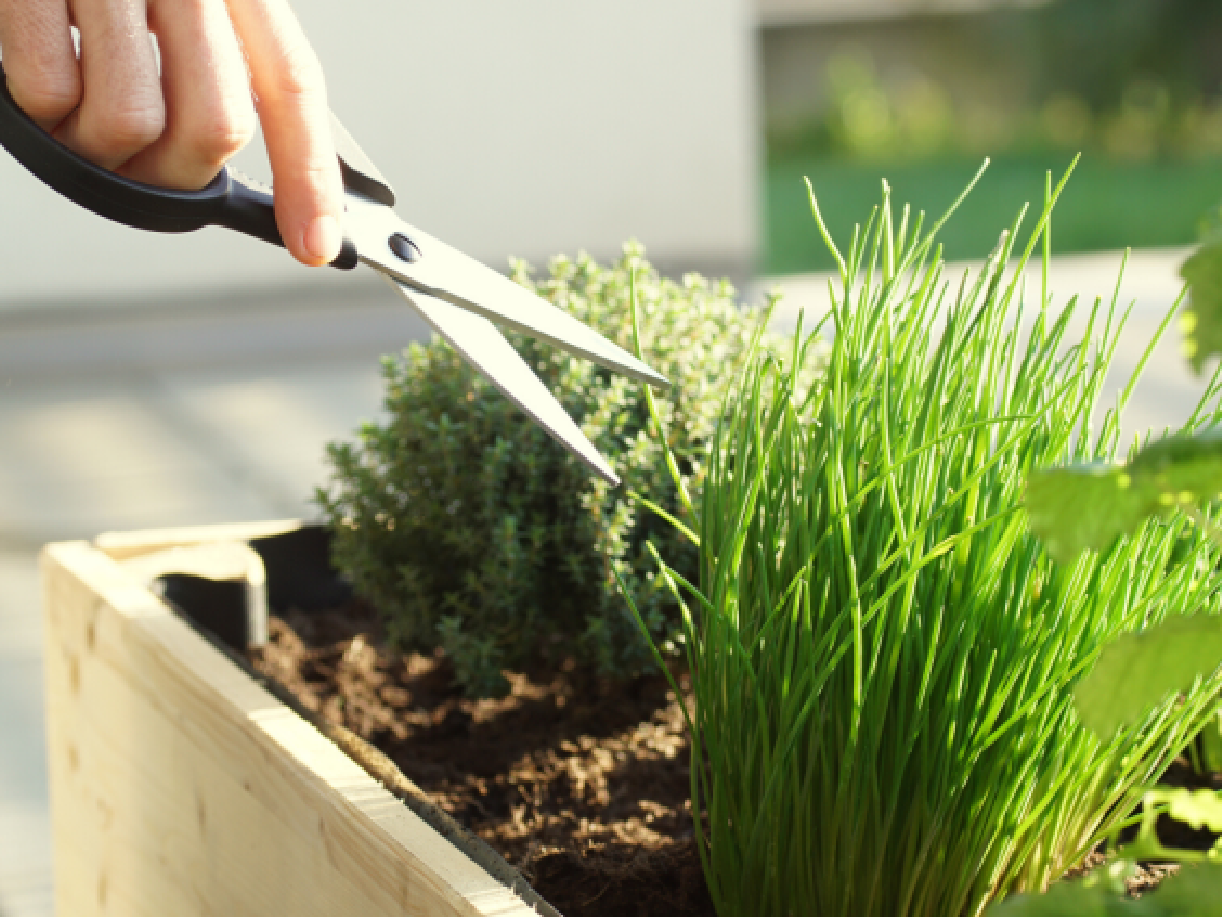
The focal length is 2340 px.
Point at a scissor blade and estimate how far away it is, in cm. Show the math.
Pixel: (479, 289)
Opposite edges: (349, 220), (666, 384)
Apparent size = sqrt((666 - 349)^2 + (384 - 220)^2) = 357 px
True size ≈ 9.8 cm
Depth = focal length * true size / apparent size = 2340 * 9.8 / 357 = 64.2 cm
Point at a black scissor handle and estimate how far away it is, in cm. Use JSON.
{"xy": [131, 194], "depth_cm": 58.7}
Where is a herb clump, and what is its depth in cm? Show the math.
Pixel: (521, 497)
Opposite edges: (391, 640), (716, 285)
Apparent size = sqrt((716 - 391)^2 + (640 - 285)^2) = 481 px
True size ≈ 16.4 cm
Depth = focal length * true size / apparent size = 2340 * 16.4 / 481 = 79.8 cm
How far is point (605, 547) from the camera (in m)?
0.757
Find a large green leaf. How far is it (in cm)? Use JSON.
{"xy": [1205, 471], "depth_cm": 46.7}
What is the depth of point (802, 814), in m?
0.597
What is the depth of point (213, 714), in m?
0.678
